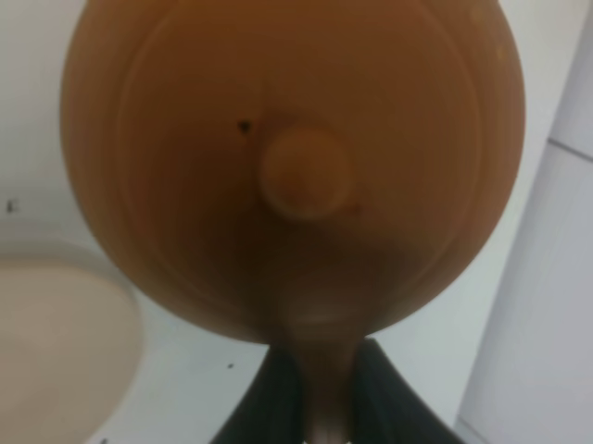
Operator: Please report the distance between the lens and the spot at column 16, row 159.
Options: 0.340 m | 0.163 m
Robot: 0.163 m
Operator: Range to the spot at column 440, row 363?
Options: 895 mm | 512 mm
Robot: 512 mm
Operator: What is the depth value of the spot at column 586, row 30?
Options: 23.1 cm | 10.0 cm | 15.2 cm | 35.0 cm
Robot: 35.0 cm
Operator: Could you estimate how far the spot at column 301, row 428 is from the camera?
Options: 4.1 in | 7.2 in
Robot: 4.1 in
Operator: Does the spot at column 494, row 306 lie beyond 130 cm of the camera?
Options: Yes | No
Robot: No
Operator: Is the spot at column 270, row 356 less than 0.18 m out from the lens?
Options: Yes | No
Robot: Yes
